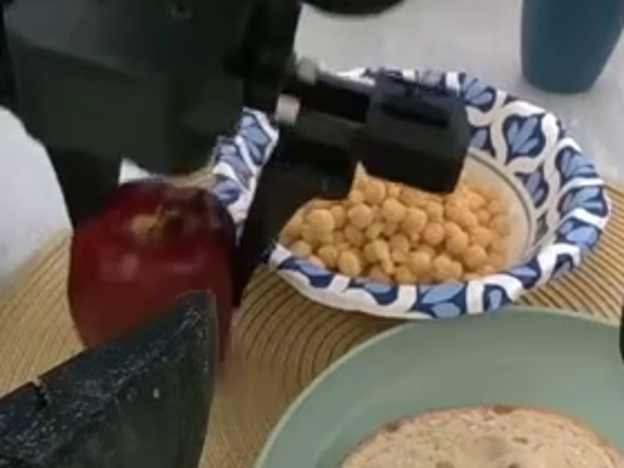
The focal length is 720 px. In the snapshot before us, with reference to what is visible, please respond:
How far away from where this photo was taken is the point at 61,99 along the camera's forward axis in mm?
184

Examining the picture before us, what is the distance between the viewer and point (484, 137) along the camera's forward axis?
397 mm

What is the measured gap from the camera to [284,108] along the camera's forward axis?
222mm

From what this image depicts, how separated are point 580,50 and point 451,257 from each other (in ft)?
0.713

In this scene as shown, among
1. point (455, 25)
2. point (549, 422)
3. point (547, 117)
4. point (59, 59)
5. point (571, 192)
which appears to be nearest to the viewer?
point (59, 59)

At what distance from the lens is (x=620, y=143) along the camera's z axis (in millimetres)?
444

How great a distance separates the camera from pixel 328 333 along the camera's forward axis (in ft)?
1.063

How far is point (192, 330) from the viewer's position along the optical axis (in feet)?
0.306

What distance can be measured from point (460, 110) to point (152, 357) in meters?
0.166

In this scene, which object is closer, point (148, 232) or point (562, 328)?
point (148, 232)

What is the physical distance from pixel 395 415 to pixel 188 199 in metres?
0.111

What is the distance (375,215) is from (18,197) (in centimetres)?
20.4

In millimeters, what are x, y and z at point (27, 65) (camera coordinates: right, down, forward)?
(-70, -42, 181)

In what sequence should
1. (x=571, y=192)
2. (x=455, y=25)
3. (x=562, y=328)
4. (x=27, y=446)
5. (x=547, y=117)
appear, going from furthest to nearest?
(x=455, y=25)
(x=547, y=117)
(x=571, y=192)
(x=562, y=328)
(x=27, y=446)

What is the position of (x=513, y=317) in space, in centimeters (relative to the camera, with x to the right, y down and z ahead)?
(8.1, 3.3, 28.7)

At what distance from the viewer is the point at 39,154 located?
0.436m

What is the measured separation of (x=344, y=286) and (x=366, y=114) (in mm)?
82

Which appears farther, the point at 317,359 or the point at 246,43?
the point at 317,359

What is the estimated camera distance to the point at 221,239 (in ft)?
0.873

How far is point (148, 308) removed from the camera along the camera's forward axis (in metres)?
0.251

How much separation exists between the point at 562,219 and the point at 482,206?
53 millimetres

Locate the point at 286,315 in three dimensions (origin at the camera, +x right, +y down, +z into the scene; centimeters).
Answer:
(-1.1, 3.7, 33.3)
